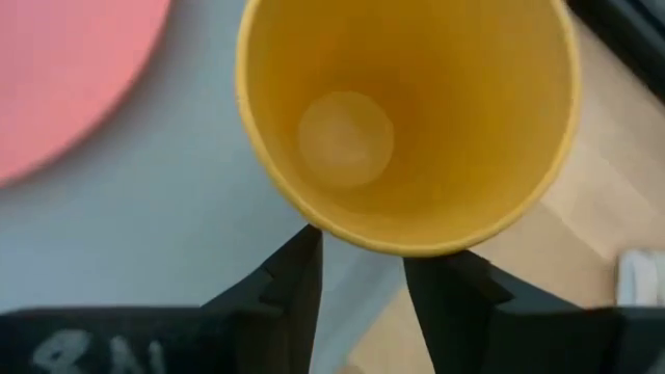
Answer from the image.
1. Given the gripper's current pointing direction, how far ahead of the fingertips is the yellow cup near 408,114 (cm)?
3.9cm
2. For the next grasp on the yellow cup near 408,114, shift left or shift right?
Right
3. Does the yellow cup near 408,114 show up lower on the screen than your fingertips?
No
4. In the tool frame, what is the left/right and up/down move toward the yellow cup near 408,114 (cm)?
2.0cm right and 3.5cm up
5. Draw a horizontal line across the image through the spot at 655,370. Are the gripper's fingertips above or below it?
Above
